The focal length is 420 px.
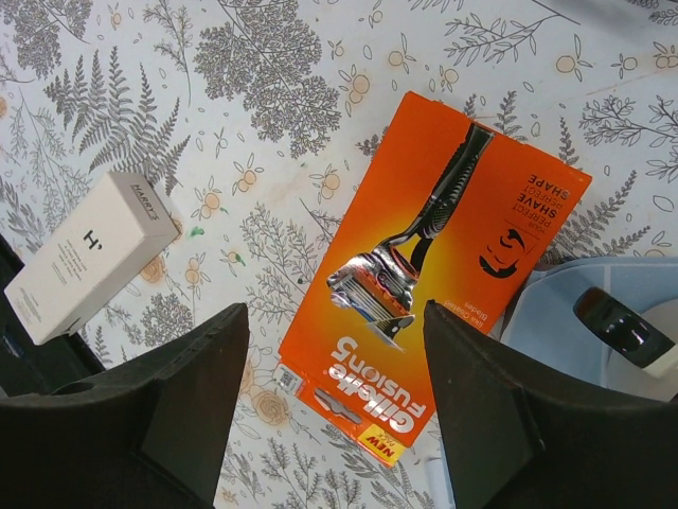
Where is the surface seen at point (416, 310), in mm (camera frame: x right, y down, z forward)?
(43, 28, 230)

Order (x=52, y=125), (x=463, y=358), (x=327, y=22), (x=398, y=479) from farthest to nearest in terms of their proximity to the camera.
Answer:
(x=52, y=125) → (x=398, y=479) → (x=327, y=22) → (x=463, y=358)

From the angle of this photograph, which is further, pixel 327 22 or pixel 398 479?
pixel 398 479

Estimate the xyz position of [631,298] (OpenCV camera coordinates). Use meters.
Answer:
(0.147, 0.020, 0.207)

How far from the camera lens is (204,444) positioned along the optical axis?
0.10 m

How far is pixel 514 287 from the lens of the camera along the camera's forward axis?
0.21 metres

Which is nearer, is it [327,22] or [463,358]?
[463,358]

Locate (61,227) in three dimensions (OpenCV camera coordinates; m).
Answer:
(-0.210, -0.024, 0.311)

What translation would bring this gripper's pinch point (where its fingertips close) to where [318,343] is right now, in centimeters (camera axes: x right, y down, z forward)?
(-1.2, 3.2, 10.7)

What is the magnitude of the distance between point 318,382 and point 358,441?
0.150ft

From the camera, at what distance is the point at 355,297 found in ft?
0.80

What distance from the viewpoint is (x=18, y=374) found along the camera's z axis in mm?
424

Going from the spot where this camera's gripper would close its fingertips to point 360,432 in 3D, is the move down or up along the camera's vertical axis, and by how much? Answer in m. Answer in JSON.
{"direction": "down", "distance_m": 0.090}

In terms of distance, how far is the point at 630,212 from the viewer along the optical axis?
0.20m

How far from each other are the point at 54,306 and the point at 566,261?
0.37 m

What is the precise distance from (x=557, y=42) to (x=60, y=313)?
0.38 metres

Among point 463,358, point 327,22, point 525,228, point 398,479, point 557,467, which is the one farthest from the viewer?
point 398,479

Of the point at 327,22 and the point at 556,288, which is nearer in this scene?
the point at 556,288

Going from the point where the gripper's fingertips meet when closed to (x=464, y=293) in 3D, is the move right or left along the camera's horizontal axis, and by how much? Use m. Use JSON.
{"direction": "right", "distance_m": 0.067}

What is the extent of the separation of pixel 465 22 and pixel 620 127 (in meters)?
0.10

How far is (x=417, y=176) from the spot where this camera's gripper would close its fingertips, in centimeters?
10.3

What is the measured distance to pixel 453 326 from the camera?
11.8 centimetres

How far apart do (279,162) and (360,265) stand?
3.63 inches

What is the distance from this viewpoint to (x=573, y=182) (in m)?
0.19

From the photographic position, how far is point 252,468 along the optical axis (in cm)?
32.3

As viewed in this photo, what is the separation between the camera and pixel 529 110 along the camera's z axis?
0.21 m

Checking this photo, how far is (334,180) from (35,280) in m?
0.26
